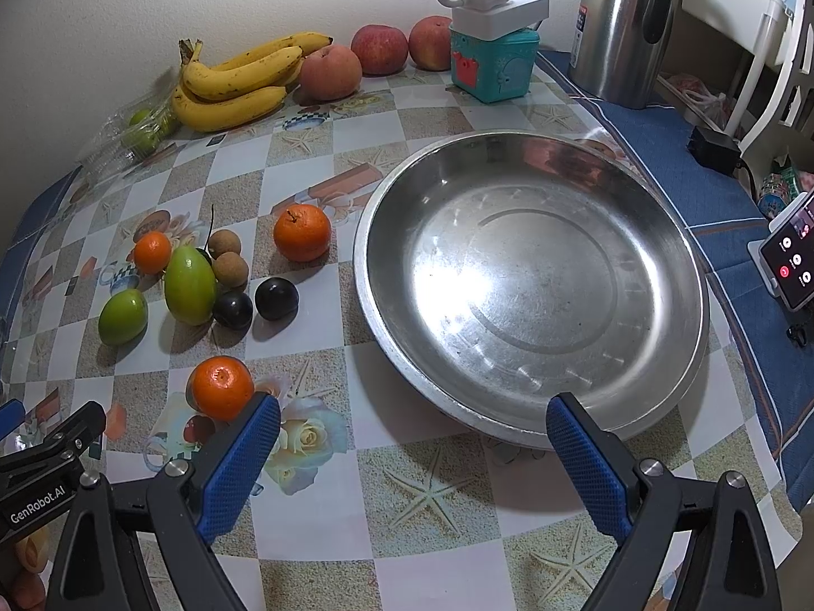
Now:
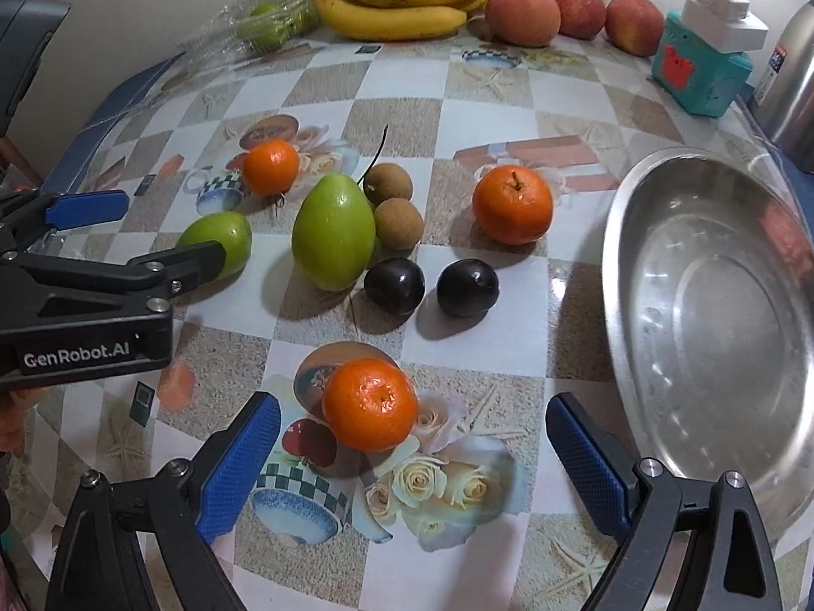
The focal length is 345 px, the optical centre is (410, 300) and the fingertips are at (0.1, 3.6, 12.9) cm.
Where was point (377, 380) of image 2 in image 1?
[219, 368]
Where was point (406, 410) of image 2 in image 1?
[240, 383]
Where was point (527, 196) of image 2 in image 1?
[300, 224]
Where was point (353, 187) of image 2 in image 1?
[195, 252]
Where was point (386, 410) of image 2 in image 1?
[227, 385]
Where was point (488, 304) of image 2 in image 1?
[292, 305]
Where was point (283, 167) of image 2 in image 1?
[158, 251]
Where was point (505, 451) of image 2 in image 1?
[323, 405]
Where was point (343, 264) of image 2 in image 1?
[196, 304]
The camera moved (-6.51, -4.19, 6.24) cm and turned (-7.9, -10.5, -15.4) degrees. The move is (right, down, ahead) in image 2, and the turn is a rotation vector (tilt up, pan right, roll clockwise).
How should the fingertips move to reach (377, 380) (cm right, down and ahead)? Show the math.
In image 1: (219, 368)
Lens distortion: large, but it has little effect on this depth
Without the rotation = (219, 368) rotated by (7.9, 10.5, 15.4) degrees = (291, 276)
Parallax in y = 276 - 380 = -104 px
Pixels from centre = 276 - 300 = -24 px
Depth = (focal length * move down - pixels from centre * move ahead) / parallax = (345 * (-4.19) - (-24) * 6.24) / (-104) = (-1445.55 - (-149.76)) / (-104) = -1295.79 / (-104) = 12.5 cm
Right of the camera = (x - centre x) * depth / focal length = (377 - 410) * 12.5 / 345 = -1.2 cm
Down from the camera = (y - centre y) * depth / focal length = (380 - 300) * 12.5 / 345 = 2.9 cm
From the fingertips = (right, down, depth) - fingertips = (-1.2, 2.9, 12.5) - (0.1, 3.6, 12.9) = (-1.3, -0.7, -0.4) cm
If I closed now, would that point be between the fingertips? yes
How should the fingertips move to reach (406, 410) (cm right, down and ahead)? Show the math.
In image 1: (240, 383)
Lens distortion: large, but it has little effect on this depth
Without the rotation = (240, 383) rotated by (7.9, 10.5, 15.4) degrees = (306, 295)
Parallax in y = 295 - 410 = -115 px
Pixels from centre = 295 - 300 = -5 px
Depth = (focal length * move down - pixels from centre * move ahead) / parallax = (345 * (-4.19) - (-5) * 6.24) / (-115) = (-1445.55 - (-31.2)) / (-115) = -1414.35 / (-115) = 12.3 cm
Right of the camera: about -0.2 cm
Down from the camera: about 4.1 cm
From the fingertips = (right, down, depth) - fingertips = (-0.2, 4.1, 12.3) - (0.1, 3.6, 12.9) = (-0.3, 0.5, -0.6) cm
If I closed now, would that point be between the fingertips? yes
